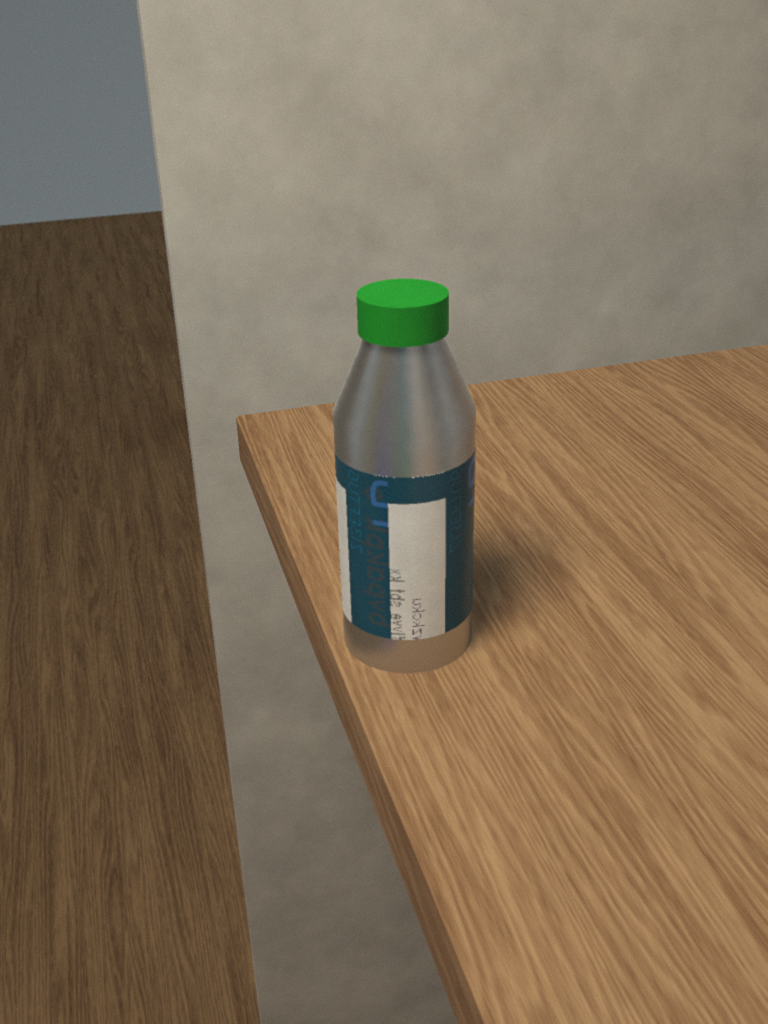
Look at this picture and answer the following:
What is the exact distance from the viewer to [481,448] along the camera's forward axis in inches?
22.09

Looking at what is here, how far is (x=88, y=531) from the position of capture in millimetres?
2289

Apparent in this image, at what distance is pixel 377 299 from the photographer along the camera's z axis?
35.0 cm

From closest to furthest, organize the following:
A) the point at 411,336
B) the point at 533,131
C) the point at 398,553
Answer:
the point at 411,336
the point at 398,553
the point at 533,131

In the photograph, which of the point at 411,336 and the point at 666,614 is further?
the point at 666,614

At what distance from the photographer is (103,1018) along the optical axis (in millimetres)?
1290

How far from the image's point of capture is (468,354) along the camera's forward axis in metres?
0.855

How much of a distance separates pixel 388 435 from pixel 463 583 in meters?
0.069

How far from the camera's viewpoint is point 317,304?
802 mm

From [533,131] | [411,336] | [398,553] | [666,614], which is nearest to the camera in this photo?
[411,336]

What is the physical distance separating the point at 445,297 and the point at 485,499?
0.177m

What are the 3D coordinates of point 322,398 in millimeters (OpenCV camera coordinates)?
(-47, -86, 838)

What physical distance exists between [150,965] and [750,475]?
1.107m

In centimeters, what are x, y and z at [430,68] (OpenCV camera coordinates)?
(3.2, -30.1, 74.5)

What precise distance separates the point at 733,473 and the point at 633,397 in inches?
3.86

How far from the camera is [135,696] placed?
1.811 m

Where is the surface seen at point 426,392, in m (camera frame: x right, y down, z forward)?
(0.014, -0.038, 0.354)

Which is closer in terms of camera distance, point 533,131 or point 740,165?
point 533,131

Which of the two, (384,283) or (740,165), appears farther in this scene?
(740,165)

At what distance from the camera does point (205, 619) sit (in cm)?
200.0

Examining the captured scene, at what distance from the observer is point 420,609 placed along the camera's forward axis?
38.7 cm

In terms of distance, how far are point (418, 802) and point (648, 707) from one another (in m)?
0.092

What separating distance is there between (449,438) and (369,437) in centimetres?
2.6
